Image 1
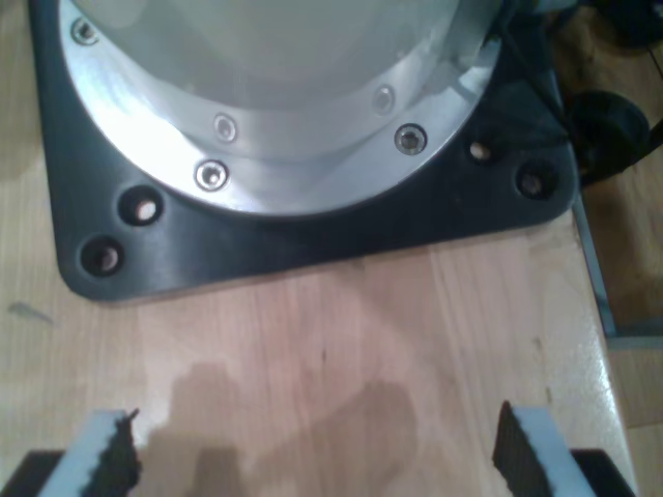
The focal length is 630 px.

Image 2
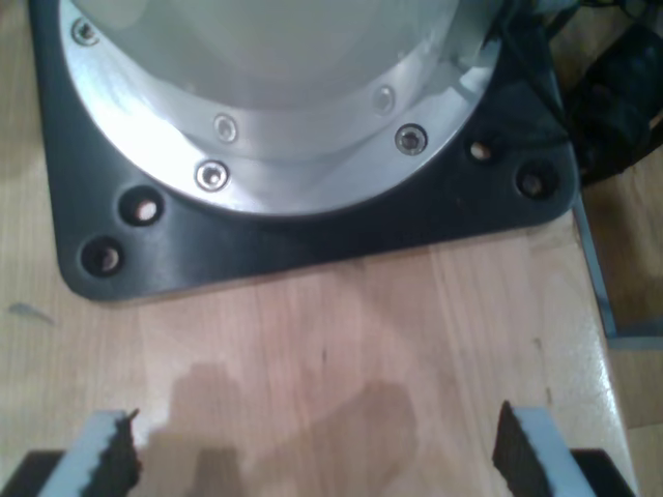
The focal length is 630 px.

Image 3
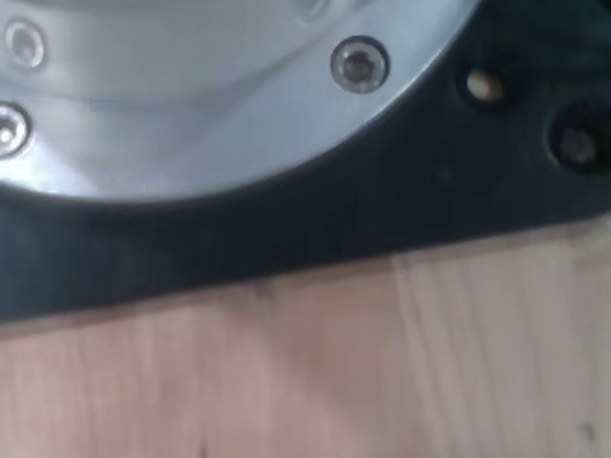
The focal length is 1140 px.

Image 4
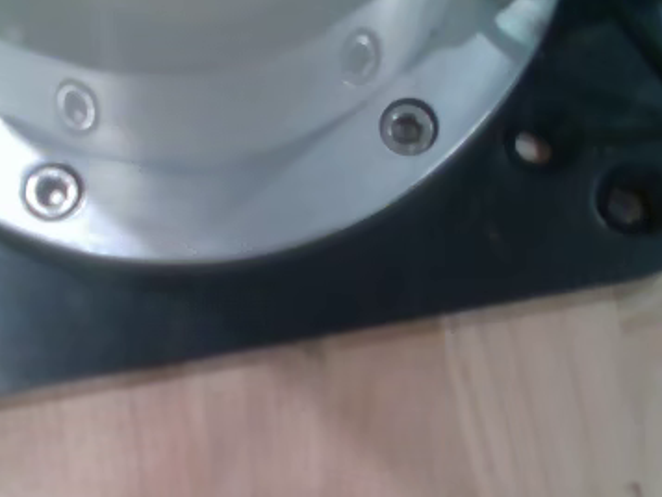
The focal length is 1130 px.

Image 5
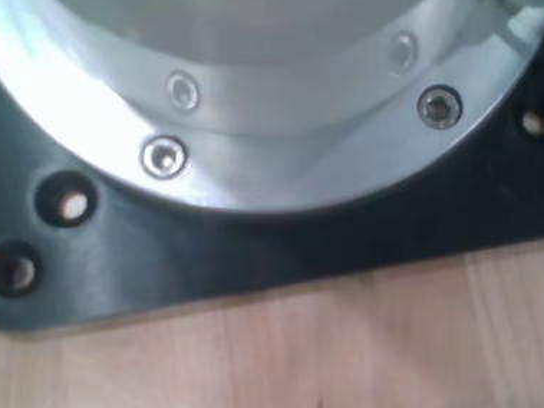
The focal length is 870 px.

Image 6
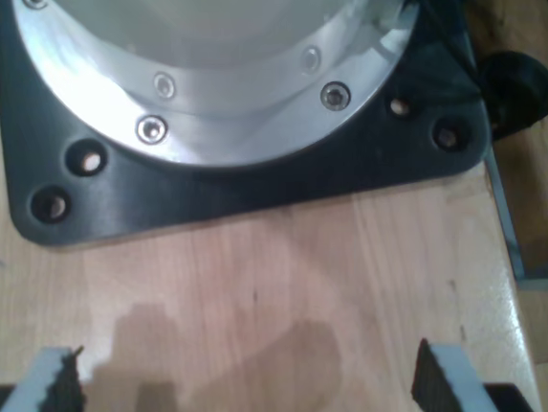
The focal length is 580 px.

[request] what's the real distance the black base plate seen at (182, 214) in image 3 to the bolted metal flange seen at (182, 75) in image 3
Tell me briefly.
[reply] Looks like 24 millimeters.
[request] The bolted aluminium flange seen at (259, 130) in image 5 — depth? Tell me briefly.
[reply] That's 166 millimeters.
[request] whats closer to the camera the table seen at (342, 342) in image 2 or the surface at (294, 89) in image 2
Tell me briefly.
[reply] The surface at (294, 89) in image 2 is nearer.
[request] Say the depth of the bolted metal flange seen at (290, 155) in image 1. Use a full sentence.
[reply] The camera is 164 millimeters from the bolted metal flange seen at (290, 155) in image 1.
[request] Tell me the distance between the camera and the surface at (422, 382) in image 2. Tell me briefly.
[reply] I'd estimate 174 millimeters.
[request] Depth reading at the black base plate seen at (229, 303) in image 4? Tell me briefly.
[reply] 174 millimeters or so.
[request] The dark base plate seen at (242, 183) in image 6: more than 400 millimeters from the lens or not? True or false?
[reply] false
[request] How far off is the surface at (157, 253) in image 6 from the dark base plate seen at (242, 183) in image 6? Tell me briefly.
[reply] About 34 millimeters, straight-line.
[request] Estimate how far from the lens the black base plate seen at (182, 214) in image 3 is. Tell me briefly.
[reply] About 174 millimeters from the camera.
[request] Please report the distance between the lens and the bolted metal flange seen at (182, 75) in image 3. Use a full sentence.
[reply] The camera is 160 millimeters from the bolted metal flange seen at (182, 75) in image 3.
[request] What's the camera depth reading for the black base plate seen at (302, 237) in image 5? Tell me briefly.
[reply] I'd say 175 millimeters.
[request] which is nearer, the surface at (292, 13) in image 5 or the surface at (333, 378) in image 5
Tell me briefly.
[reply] Looks like the surface at (292, 13) in image 5.
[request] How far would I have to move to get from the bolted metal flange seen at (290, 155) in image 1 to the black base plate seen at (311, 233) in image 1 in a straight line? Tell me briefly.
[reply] My estimate is 23 millimeters.
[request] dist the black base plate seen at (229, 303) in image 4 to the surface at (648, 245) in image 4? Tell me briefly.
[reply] 65 millimeters or so.
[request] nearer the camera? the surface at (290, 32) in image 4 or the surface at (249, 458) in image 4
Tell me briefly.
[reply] The nearer one is the surface at (290, 32) in image 4.
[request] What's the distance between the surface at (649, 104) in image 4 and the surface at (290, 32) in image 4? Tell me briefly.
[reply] I'd say 69 millimeters.
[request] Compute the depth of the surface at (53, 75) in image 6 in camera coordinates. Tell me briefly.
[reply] The depth is 167 millimeters.
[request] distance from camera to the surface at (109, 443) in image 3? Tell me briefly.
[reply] Close to 173 millimeters.
